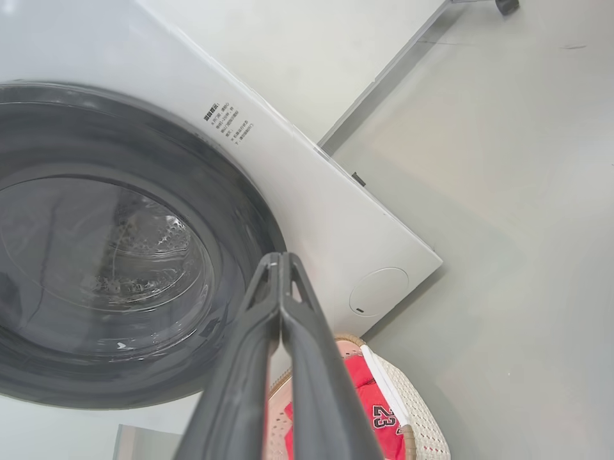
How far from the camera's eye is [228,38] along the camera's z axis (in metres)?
0.789

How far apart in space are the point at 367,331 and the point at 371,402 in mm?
207

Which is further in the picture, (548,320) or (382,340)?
(382,340)

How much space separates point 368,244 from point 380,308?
0.484 ft

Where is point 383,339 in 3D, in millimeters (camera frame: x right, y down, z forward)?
(145, 210, 589)

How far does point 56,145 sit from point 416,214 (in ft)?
2.043

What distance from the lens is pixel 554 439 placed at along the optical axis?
0.344 meters

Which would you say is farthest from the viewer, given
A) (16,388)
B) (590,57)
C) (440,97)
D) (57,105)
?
(440,97)

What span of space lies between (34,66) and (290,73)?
2.233ft

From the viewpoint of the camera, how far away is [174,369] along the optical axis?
0.471 metres

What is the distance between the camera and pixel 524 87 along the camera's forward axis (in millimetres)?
649

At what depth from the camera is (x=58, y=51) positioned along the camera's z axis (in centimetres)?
27.6

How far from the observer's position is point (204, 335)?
457 mm

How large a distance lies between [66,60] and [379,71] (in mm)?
827

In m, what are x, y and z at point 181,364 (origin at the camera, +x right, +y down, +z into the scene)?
(-0.198, 0.212, 0.469)

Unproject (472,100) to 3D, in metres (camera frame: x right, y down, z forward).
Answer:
(0.375, -0.292, 0.744)

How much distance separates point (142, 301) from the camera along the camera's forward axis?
46.2 cm

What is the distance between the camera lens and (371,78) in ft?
3.052

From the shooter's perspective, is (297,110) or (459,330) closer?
(459,330)

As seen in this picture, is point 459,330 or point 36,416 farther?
point 36,416

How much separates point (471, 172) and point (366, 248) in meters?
0.312

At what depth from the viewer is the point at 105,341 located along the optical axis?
18.06 inches

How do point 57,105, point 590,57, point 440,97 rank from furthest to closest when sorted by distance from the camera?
point 440,97, point 590,57, point 57,105
